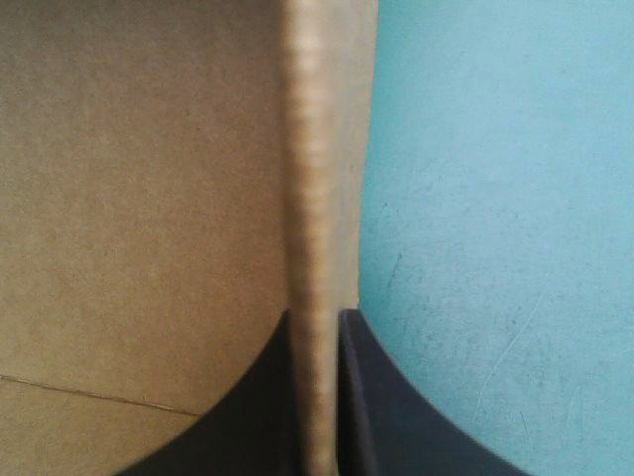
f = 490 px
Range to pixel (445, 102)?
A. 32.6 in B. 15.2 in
B. 15.2 in
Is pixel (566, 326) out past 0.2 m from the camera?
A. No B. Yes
B. Yes
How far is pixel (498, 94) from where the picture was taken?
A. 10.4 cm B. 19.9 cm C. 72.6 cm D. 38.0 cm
D. 38.0 cm
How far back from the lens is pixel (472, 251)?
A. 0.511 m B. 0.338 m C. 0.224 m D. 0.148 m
B. 0.338 m
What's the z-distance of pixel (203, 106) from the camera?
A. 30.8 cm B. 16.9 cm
B. 16.9 cm
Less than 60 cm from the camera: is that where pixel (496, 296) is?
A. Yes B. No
A. Yes
